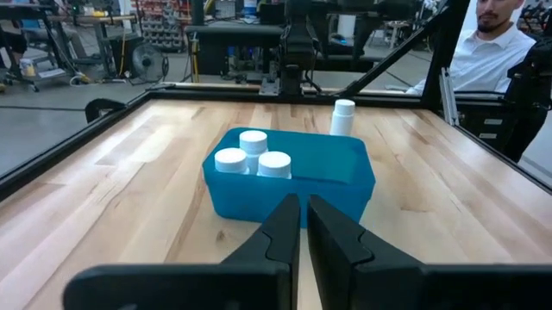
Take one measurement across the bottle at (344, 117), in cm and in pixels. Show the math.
Physical size ≈ 4.0 cm
Opposite edges: (332, 116), (353, 119)
Size in pixels = √((353 − 332)² + (119 − 116)²) = 21 px
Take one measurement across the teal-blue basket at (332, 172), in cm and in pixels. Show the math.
Physical size ≈ 18.6 cm
Opposite edges: (204, 171), (374, 186)
Size in pixels = √((374 − 204)² + (186 − 171)²) = 171 px
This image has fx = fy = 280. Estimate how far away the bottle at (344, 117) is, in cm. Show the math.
Depth = focal length × physical size ÷ size in pixels = 280 × 4.0 ÷ 21 = 53.3 cm
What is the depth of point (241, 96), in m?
0.78
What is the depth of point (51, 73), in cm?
327.8
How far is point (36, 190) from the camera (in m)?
0.38
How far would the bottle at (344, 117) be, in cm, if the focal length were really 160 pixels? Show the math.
Depth = focal length × physical size ÷ size in pixels = 160 × 4.0 ÷ 21 = 30.5 cm
